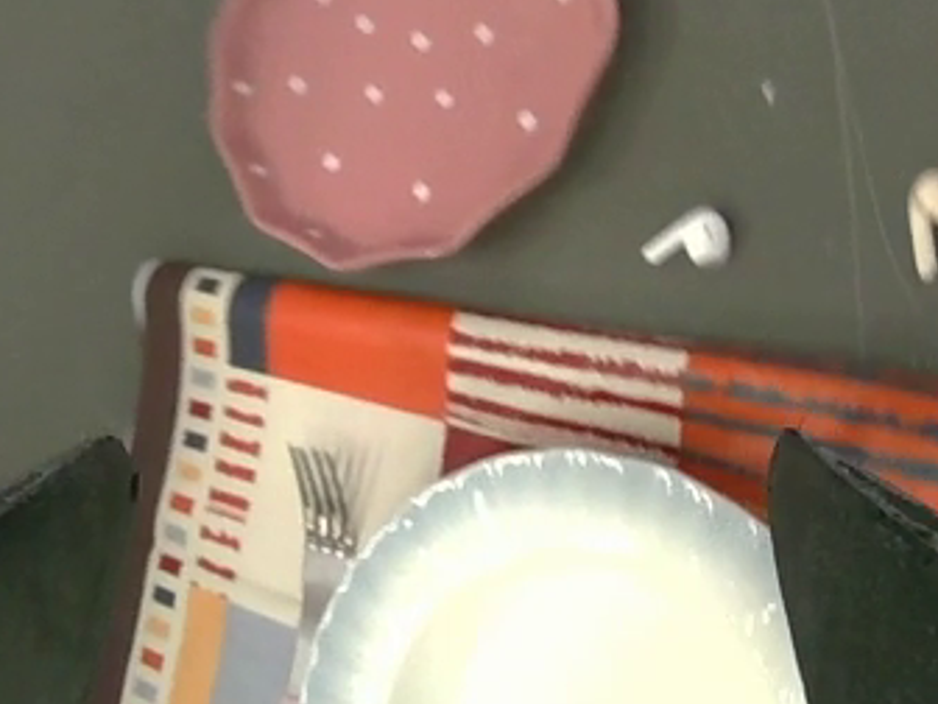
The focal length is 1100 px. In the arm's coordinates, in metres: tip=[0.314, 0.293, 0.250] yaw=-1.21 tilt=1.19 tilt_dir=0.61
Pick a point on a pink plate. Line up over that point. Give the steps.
Pink plate: pixel (417, 23)
Where the gripper would land: (844, 532)
Error right in the image: about -0.152 m
Error up in the image: about 0.207 m
Image right, in the arm's axes = (cos(yaw), sin(yaw)) = (cos(-1.21), sin(-1.21)) = (0.353, -0.936)
Image up, in the arm's axes = (-sin(yaw), cos(yaw)) = (0.936, 0.353)
Move = error right * image right + error up * image up = -0.152 * (0.353, -0.936) + 0.207 * (0.936, 0.353) = (0.140, 0.215) m
Goal = tip + move = (0.314, 0.293) + (0.140, 0.215) = (0.454, 0.508) m
Distance to move = sqrt(0.140^2 + 0.215^2) = 0.257 m
Lined up before moving (within 0.02 m)? 0.257 >= 0.02, so no
